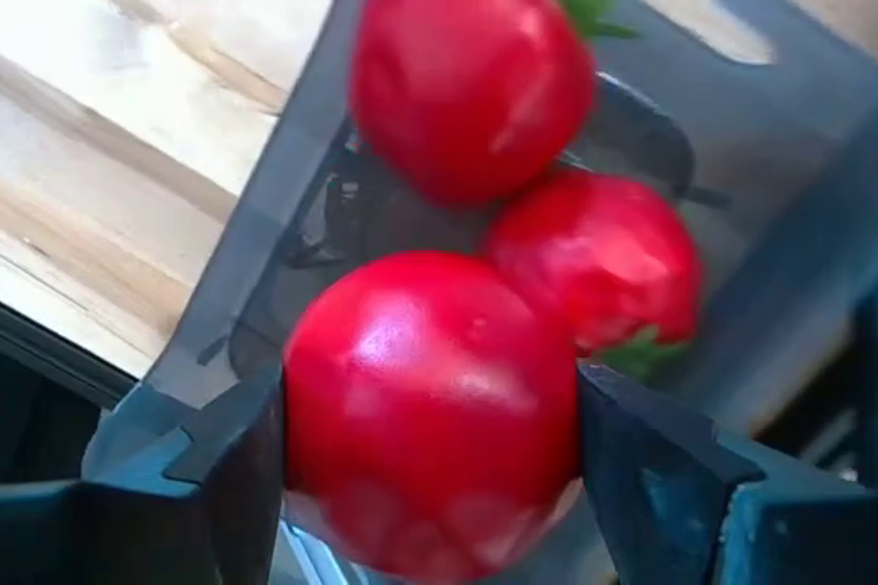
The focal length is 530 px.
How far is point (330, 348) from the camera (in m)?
0.093
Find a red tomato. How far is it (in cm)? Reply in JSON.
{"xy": [472, 67], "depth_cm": 11.9}
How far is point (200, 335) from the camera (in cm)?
22.4
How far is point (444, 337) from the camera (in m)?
0.090
